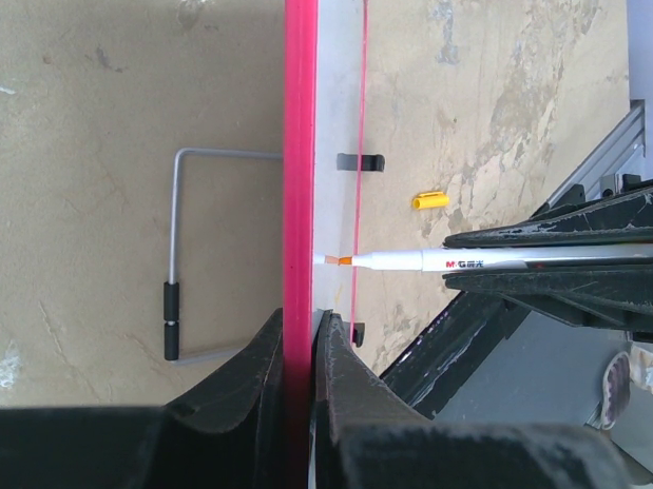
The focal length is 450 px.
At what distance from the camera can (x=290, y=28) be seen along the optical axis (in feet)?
0.30

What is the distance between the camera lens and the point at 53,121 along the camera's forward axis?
0.25 metres

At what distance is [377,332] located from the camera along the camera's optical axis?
0.46 metres

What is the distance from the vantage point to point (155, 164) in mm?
291

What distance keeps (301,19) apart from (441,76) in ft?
1.23

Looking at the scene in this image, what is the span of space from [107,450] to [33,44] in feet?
0.91

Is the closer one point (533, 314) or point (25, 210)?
point (25, 210)

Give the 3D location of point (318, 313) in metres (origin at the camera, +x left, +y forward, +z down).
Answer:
(0.002, 0.118, 0.018)

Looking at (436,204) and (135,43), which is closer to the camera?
(135,43)

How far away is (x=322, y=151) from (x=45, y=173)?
214mm

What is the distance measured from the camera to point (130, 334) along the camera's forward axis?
306 millimetres

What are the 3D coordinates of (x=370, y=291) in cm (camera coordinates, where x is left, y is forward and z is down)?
(-4.3, 43.6, 4.5)

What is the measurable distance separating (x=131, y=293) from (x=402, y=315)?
0.902 ft

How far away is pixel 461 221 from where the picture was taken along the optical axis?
497 mm

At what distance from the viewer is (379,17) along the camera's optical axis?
37.0cm

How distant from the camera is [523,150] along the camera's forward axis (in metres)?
0.54

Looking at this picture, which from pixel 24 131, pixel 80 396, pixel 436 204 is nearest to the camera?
pixel 24 131

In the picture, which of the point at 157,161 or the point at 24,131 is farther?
the point at 157,161

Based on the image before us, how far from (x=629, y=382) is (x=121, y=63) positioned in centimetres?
107.5

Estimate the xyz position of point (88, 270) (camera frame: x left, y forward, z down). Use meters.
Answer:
(0.148, 0.281, 0.016)

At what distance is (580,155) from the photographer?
2.042 feet

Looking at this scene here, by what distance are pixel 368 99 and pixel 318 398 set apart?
33.9 cm

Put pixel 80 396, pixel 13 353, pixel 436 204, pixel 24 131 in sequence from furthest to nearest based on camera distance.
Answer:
pixel 436 204 → pixel 80 396 → pixel 13 353 → pixel 24 131
